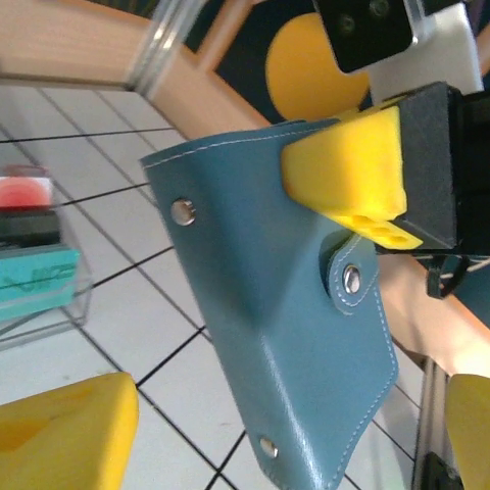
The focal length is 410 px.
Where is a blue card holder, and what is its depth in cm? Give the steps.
Position in the image: (300, 334)
Edge pixels: (233, 132), (351, 455)
Apparent size = sqrt((351 - 233)**2 + (455 - 132)**2) = 344 px
True size ~ 10.4 cm
Depth = focal length * true size / apparent size = 410 * 10.4 / 344 = 12.4 cm
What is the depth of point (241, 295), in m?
0.106
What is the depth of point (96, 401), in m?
0.077
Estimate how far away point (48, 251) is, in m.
0.313
